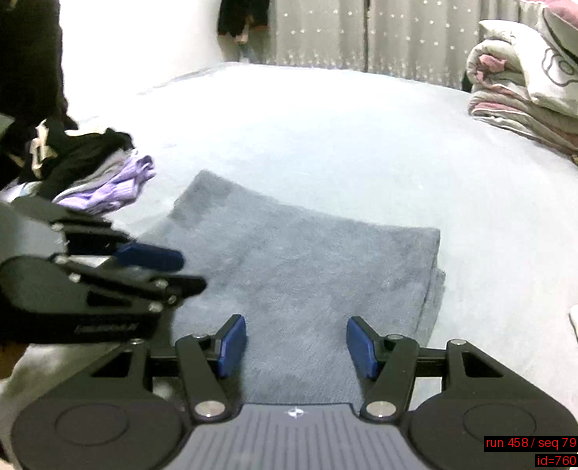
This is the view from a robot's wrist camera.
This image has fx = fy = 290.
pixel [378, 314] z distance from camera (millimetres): 170
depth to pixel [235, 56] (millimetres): 2449
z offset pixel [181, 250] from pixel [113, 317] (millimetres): 119
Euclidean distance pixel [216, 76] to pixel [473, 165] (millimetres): 1262
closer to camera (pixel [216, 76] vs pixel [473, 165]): pixel [473, 165]
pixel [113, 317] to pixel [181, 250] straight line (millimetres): 122
